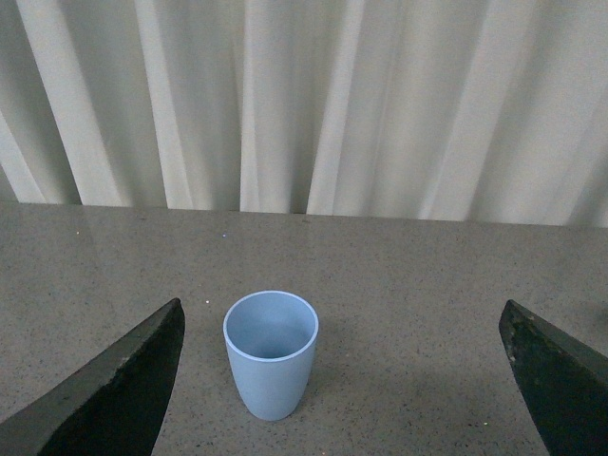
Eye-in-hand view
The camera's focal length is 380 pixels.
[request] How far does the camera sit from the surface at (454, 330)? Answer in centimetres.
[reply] 45
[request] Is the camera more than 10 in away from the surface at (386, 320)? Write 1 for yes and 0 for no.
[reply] 1
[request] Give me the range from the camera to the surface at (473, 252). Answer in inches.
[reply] 23
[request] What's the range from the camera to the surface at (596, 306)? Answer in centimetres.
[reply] 50
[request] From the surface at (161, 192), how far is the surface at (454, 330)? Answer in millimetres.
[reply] 532
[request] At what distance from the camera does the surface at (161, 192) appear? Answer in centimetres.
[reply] 69
